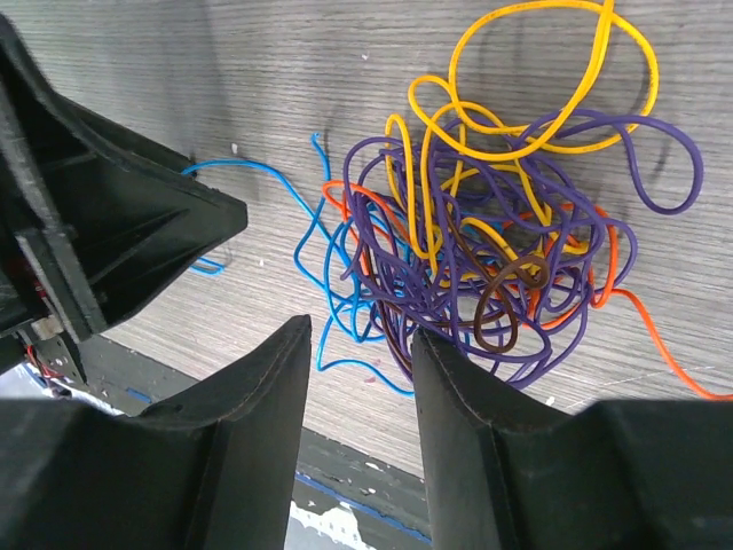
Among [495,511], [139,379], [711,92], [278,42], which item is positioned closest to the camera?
[495,511]

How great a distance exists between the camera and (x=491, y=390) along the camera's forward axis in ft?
0.284

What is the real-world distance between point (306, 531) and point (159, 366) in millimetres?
187

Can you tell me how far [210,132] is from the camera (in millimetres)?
213

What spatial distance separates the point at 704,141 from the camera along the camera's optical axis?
12.7cm

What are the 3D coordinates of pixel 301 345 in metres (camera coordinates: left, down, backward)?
(0.018, 0.020, -0.125)

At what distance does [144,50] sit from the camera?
20.7 cm

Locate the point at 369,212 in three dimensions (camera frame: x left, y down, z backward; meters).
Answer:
(0.000, -0.023, -0.164)

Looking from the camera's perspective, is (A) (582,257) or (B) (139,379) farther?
(B) (139,379)

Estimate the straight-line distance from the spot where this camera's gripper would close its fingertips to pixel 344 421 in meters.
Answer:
0.151

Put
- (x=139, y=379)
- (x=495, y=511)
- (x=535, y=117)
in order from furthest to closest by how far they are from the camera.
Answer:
1. (x=139, y=379)
2. (x=535, y=117)
3. (x=495, y=511)

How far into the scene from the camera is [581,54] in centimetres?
13.0

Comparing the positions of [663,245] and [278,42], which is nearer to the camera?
[663,245]

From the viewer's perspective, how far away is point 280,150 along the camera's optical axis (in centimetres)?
19.9

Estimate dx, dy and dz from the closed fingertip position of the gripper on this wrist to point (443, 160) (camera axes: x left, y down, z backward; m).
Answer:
(-0.030, -0.059, -0.013)

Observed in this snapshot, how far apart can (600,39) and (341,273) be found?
140mm

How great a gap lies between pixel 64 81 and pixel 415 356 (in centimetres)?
25.0

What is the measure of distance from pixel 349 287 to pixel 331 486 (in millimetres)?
185

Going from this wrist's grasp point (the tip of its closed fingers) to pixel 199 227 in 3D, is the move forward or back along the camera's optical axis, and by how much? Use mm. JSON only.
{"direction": "forward", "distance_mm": 36}

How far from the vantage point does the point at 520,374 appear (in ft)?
0.612

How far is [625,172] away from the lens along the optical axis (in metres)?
0.140

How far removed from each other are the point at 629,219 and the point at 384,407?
162 millimetres

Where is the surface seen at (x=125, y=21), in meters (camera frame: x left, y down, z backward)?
(0.112, -0.116, -0.204)

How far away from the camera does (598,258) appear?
0.513 feet

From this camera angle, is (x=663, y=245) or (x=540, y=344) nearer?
(x=663, y=245)

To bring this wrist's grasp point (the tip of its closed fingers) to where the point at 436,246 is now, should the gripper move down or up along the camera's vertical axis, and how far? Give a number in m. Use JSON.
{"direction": "up", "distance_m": 0.027}

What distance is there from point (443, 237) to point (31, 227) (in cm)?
11.8
